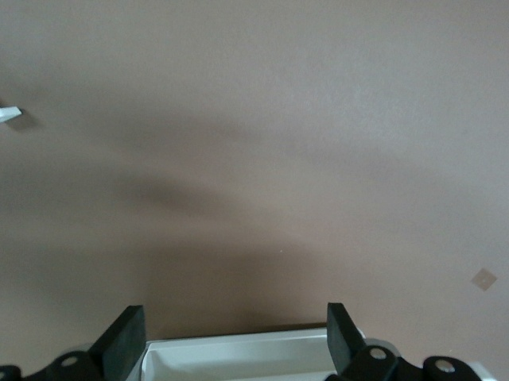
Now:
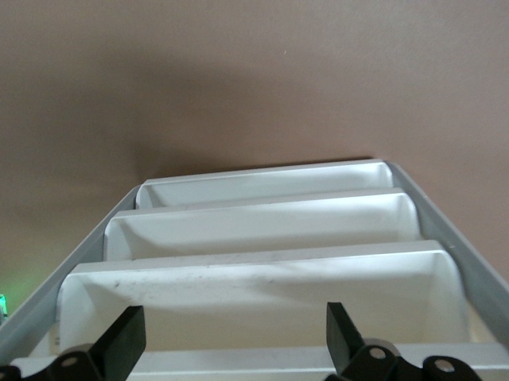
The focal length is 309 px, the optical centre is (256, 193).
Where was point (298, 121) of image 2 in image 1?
[285, 297]
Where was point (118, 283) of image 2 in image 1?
out of view
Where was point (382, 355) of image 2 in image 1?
on the gripper
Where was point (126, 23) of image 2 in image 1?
[156, 224]
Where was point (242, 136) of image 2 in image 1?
[238, 307]
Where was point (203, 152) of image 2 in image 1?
[205, 317]
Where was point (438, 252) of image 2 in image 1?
out of view
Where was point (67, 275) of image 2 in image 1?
out of view
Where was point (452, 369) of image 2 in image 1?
on the gripper
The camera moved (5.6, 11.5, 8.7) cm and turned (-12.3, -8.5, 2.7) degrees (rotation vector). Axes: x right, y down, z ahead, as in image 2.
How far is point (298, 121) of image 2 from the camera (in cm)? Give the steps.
Same point in image 1: (285, 297)
Lens distortion: small
Corrected for the turn = (285, 297) rotated by (12.3, 8.5, -2.7) degrees = (333, 226)
Parallax in y = 226 - 121 = 105 px
Pixels from centre = 226 - 193 = 33 px
Depth = (focal length * move down - pixels from centre * move ahead) / parallax = (309 * 11.5 - 33 * 8.7) / 105 = (3553.5 - 287.1) / 105 = 3266.4 / 105 = 31.1 cm
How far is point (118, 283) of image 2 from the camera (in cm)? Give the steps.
Same point in image 1: out of view, so can't triangulate
Depth ≈ 21.8 cm
